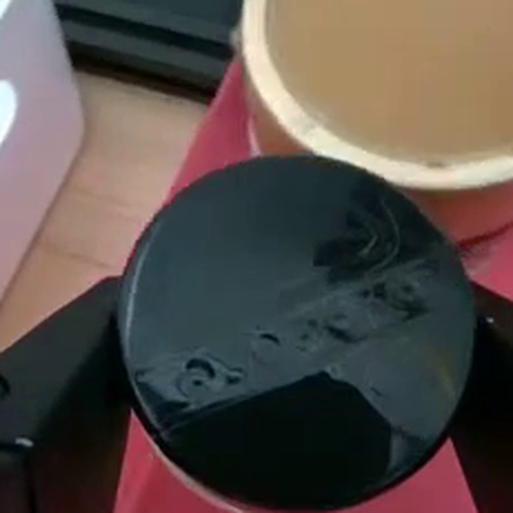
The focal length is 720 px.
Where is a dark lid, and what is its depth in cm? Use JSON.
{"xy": [298, 318], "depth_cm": 8.5}
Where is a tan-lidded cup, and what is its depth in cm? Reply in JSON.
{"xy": [480, 187], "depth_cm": 10.1}
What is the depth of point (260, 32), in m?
0.114
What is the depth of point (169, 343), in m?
0.085
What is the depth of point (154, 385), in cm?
8.3
